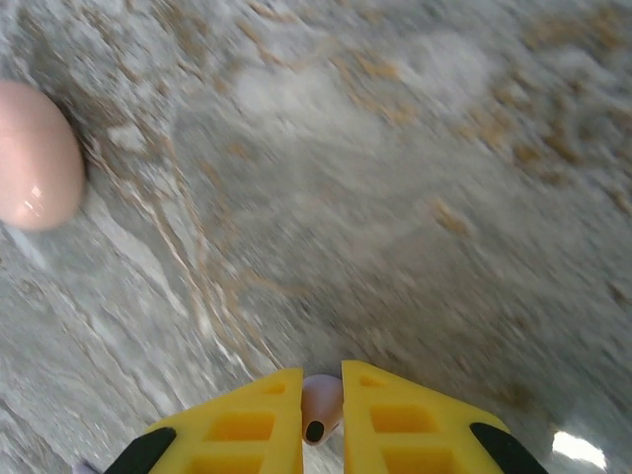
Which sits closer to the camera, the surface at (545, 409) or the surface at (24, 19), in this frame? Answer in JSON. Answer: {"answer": "surface at (545, 409)"}
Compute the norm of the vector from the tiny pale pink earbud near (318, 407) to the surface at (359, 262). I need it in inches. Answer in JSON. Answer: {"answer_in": 1.4}
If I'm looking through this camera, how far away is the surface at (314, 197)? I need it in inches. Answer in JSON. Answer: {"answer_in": 3.5}
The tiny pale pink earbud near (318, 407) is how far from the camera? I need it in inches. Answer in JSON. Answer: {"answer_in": 3.5}
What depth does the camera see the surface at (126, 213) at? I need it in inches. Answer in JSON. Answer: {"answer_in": 5.0}
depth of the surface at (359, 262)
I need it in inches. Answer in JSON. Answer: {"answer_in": 3.4}
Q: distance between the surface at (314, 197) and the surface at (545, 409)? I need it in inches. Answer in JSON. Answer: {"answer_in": 2.5}
